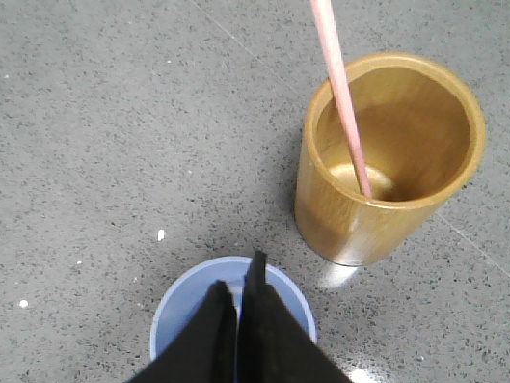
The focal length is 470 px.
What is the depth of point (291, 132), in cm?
36.6
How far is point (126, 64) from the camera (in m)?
0.394
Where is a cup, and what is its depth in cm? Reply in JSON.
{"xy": [419, 116], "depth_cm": 25.3}
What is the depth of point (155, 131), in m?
0.374
